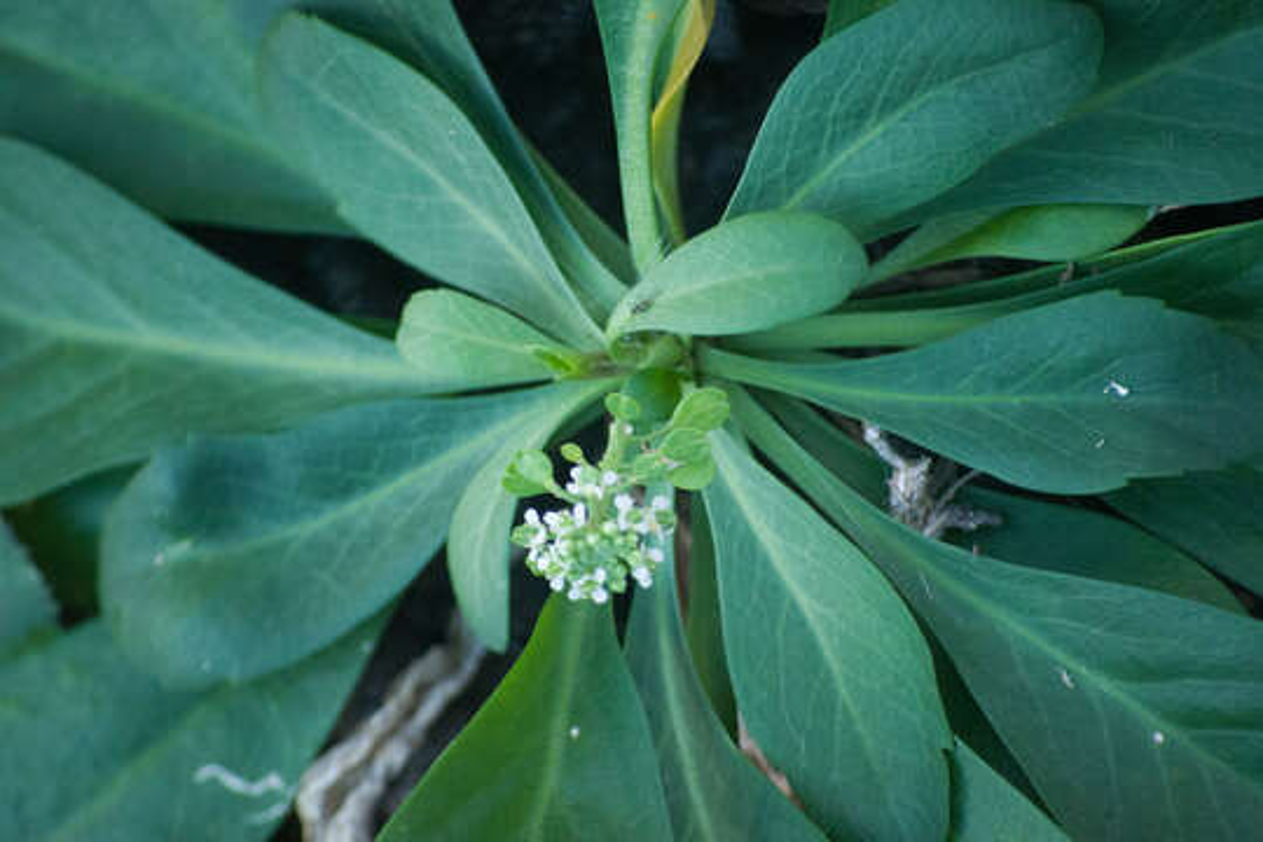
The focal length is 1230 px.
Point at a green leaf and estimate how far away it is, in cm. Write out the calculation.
Pixel: (293, 532)
Opposite edges: (111, 625), (588, 387)
Size in pixels = √((588 − 111)² + (625 − 387)²) = 533 px
Physical size ≈ 6.2 cm
Depth = focal length × physical size ÷ size in pixels = 1230 × 6.2 ÷ 533 = 14.3 cm
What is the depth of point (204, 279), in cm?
15.1
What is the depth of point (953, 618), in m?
0.131
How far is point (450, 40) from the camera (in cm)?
13.3
